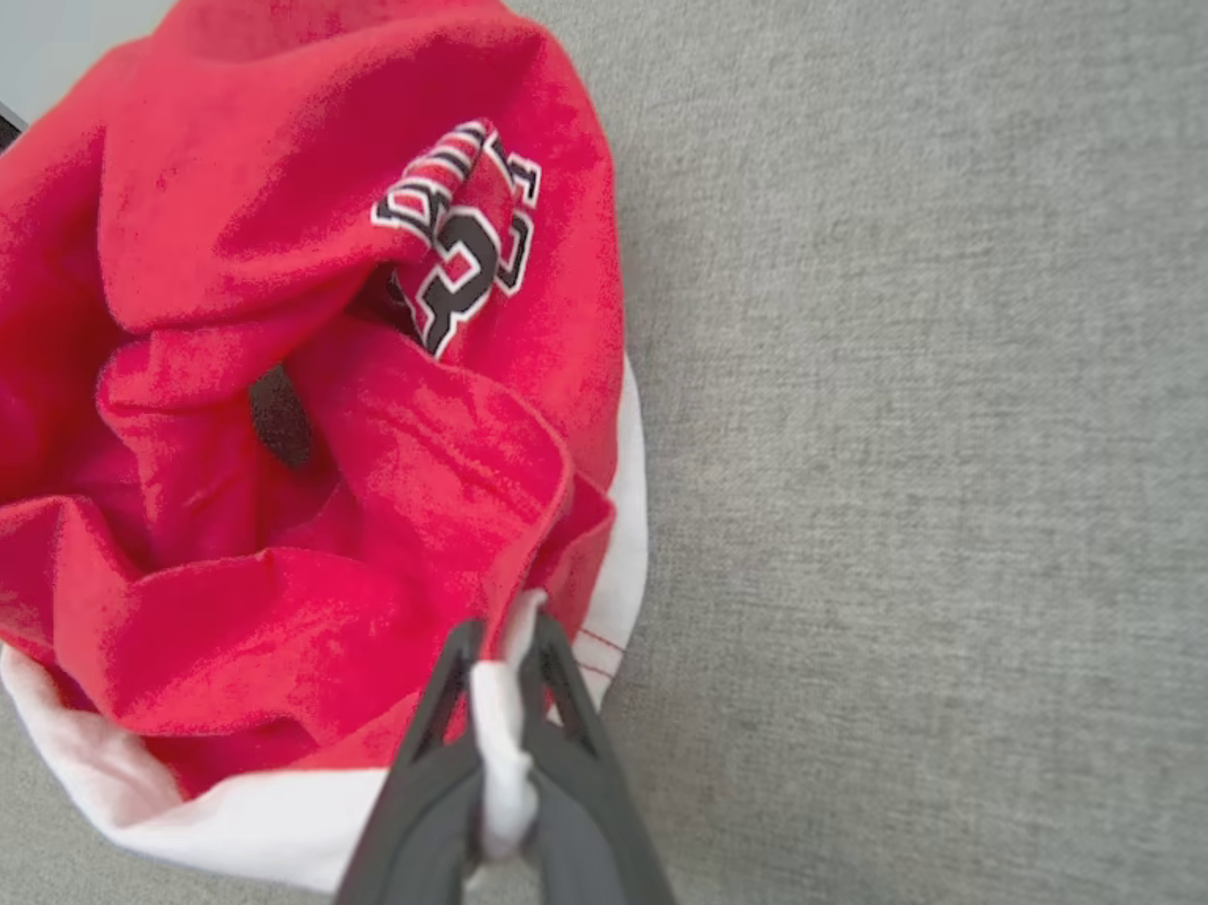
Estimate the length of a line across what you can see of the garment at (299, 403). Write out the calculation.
Physical size ≈ 14.6 cm
Edges: (0, 636), (610, 164)
Size in pixels = √((610 - 0)² + (636 - 164)²) = 771 px
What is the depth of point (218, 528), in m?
0.153
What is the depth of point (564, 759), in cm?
7.7
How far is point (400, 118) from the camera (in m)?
0.130
